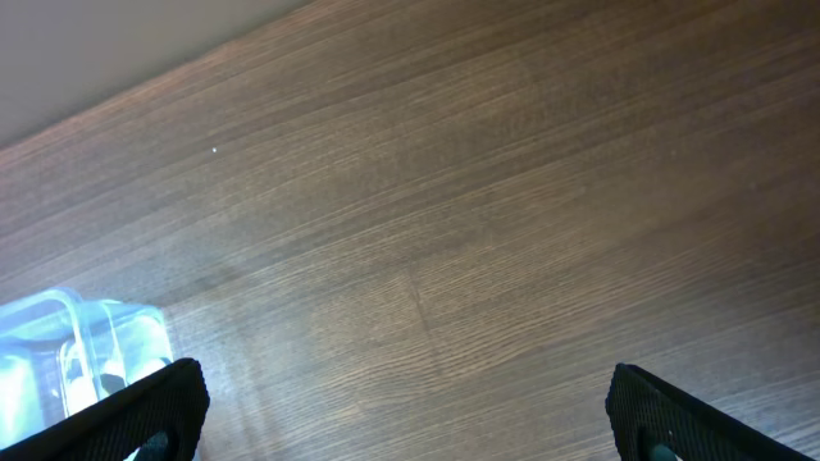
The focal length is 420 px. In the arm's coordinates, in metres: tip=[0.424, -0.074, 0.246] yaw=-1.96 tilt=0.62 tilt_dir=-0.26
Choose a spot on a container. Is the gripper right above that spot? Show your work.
Container: pixel (90, 332)
Where the gripper would land: (437, 328)
Error right in the image ≈ -0.260 m
Error up in the image ≈ -0.003 m
Image right, in the arm's axes = (cos(yaw), sin(yaw)) = (cos(-1.96), sin(-1.96)) = (-0.379, -0.925)
Image up, in the arm's axes = (-sin(yaw), cos(yaw)) = (0.925, -0.379)
Move = error right · image right + error up · image up = -0.260 · (-0.379, -0.925) + (-0.003) · (0.925, -0.379) = (0.096, 0.242) m
Target = tip + move = (0.424, -0.074) + (0.096, 0.242) = (0.520, 0.168) m
Length of the move = √(0.096² + 0.242²) = 0.260 m
Lined up (within 0.02 m)? 0.260 ≥ 0.02, so no
